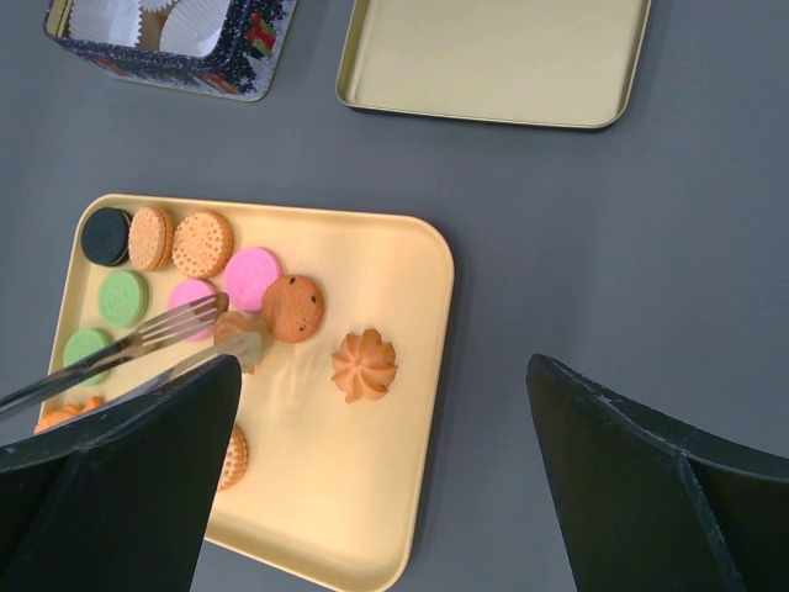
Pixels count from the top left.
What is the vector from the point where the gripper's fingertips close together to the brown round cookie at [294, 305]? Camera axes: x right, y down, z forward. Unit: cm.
-5.9, -1.7, 15.6
